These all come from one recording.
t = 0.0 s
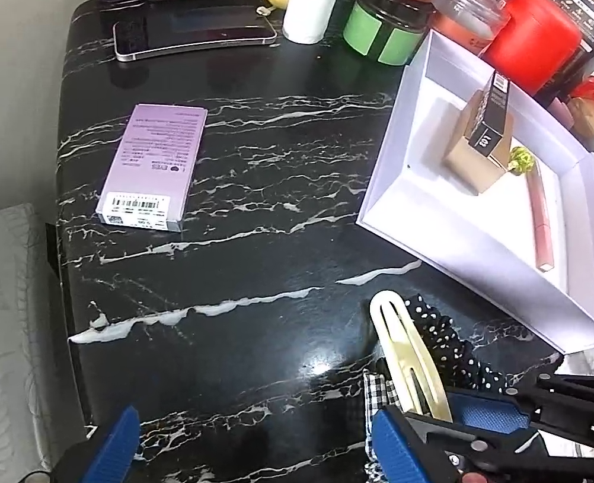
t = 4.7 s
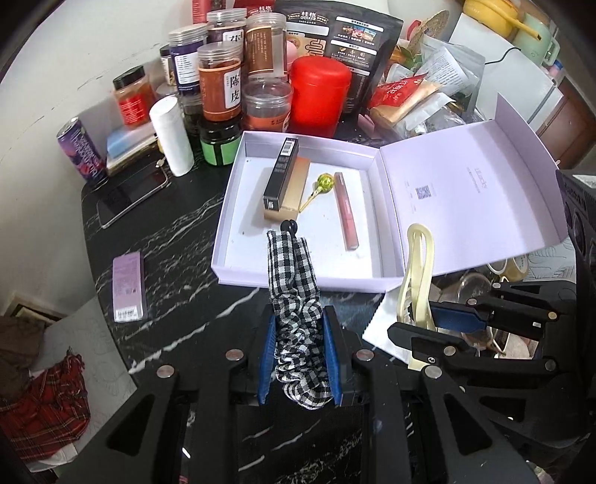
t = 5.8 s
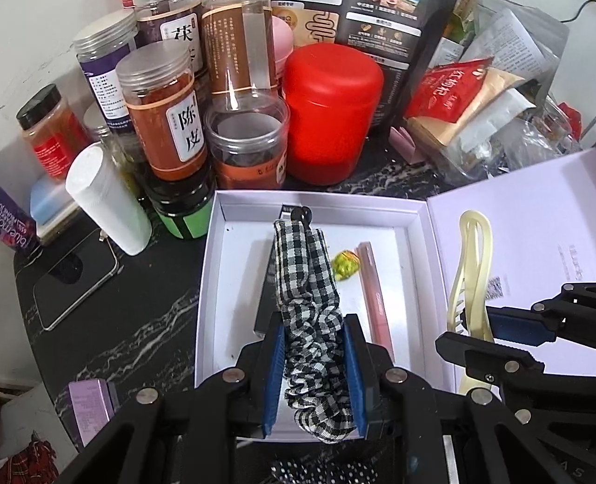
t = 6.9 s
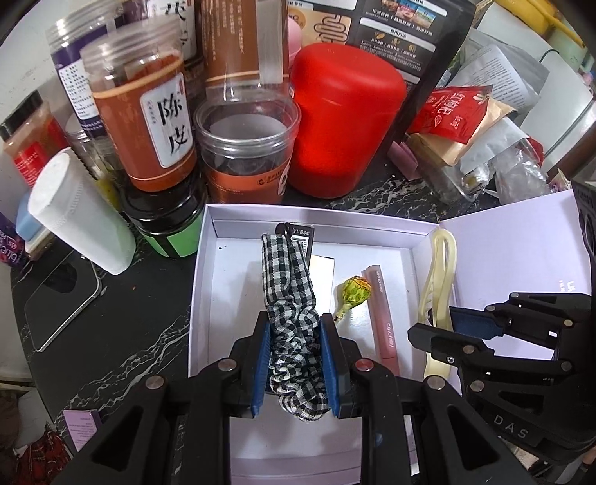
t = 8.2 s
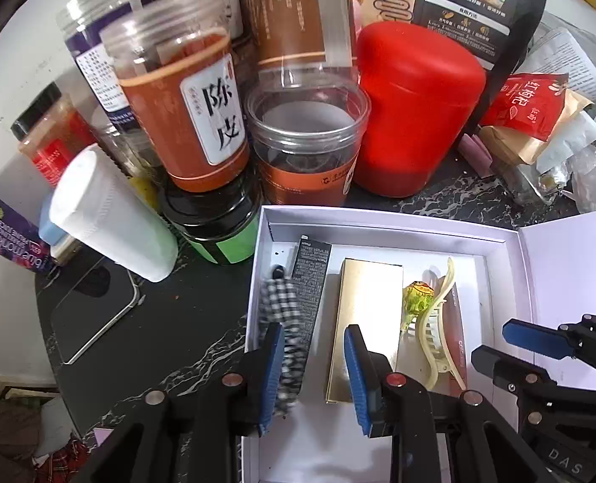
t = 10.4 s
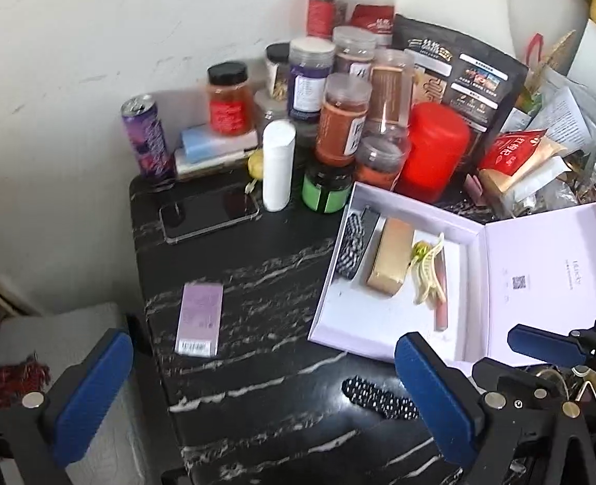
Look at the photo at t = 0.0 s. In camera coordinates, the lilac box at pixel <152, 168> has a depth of 7.8 inches.
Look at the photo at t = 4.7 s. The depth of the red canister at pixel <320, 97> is 11.7 inches.
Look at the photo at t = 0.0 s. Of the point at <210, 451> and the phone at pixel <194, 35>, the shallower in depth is the point at <210, 451>.
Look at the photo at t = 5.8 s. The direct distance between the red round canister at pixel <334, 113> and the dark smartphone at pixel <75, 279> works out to 13.5 inches.
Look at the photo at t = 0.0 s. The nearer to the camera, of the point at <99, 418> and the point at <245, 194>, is the point at <99, 418>.
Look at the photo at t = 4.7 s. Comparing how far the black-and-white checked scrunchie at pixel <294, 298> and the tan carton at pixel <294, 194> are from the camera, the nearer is the black-and-white checked scrunchie.
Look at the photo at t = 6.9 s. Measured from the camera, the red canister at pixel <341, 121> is 6.7 inches away.
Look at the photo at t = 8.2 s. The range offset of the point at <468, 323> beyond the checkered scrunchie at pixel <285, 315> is 1.2 inches.
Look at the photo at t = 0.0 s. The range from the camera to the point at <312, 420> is 6.9 inches.
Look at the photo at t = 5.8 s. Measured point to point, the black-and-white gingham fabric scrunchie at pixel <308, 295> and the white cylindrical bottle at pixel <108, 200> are 8.2 inches apart.
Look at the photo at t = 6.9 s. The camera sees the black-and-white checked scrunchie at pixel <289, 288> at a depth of 4.5 inches.
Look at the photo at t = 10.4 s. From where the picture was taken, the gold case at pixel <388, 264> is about 15.6 inches away.
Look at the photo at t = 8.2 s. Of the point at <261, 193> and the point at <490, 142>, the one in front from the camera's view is the point at <261, 193>.
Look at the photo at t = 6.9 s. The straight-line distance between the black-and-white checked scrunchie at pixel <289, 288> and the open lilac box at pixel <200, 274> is 3.3 inches.
